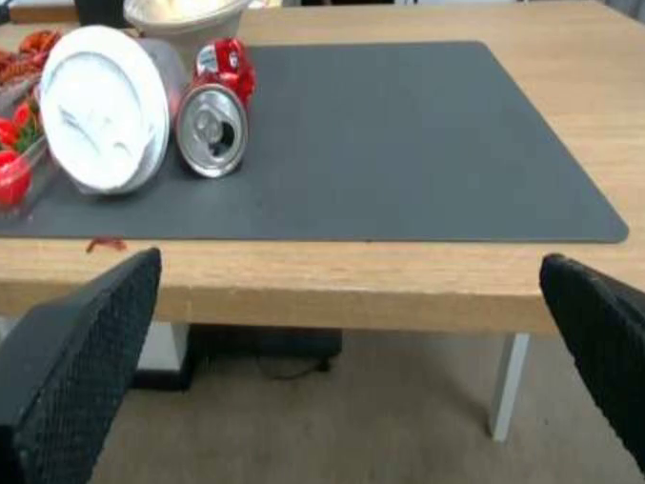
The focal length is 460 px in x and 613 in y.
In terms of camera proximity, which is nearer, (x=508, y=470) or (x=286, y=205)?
(x=286, y=205)

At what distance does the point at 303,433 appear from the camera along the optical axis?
3.741ft

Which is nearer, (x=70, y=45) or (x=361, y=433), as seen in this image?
(x=70, y=45)

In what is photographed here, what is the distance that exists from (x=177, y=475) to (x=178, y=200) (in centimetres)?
88.3

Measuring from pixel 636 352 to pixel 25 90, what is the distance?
506 mm

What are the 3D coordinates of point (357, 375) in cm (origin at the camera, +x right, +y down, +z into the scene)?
(9.7, 27.8, 127.5)

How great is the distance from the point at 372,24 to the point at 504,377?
66.6cm

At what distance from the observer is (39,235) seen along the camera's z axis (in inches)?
11.90

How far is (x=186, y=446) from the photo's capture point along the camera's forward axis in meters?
1.12

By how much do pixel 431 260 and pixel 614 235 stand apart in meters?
0.13

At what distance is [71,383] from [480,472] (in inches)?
44.38

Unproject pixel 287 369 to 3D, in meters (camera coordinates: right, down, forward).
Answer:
(-0.099, 0.269, 1.292)

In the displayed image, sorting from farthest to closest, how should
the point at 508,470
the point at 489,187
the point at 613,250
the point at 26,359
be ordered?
the point at 508,470 → the point at 489,187 → the point at 613,250 → the point at 26,359

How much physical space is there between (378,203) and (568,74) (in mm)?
350

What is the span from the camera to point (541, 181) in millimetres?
355

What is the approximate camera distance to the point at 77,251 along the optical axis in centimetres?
29.0

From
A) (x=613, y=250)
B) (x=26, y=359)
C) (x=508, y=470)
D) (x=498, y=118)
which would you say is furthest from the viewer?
(x=508, y=470)

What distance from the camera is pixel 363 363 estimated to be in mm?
1309

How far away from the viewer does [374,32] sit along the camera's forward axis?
688 mm

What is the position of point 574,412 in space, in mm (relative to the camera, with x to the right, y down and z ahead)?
(632, 321, 1168)

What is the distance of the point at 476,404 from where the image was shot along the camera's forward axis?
1.20 metres

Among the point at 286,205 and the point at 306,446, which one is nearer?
the point at 286,205

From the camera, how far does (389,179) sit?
35.5 centimetres
